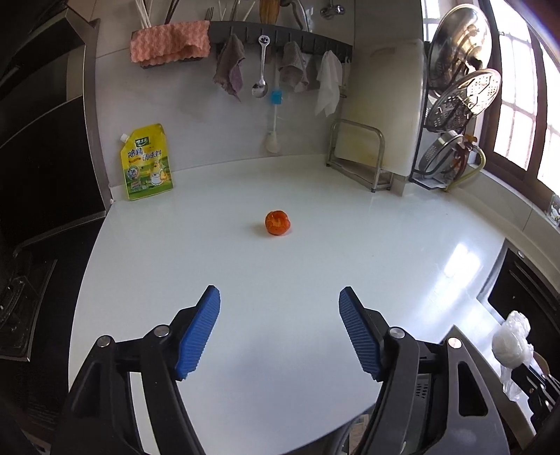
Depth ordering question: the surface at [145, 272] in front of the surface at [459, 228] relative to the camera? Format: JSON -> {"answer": true}
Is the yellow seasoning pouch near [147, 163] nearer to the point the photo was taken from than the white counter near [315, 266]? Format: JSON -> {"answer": false}
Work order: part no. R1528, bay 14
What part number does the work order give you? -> R1528
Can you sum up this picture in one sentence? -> A small red, tomato-like item sits on a white kitchen counter in front of a two-fingered black gripper with blue pads.
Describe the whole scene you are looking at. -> You are facing a white kitchen counter with a small round red item near its middle and a yellow pouch at the back left. Cloths and utensils hang from a rail on the wall, and metal lids or strainers hang near a bright window on the right. Your black gripper fingers with blue pads reach in from the bottom.
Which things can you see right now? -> A red tomato-like item, a yellow pouch, a metal rack, hanging cloths and utensils, metal lids or strainers, a white counter and a window.
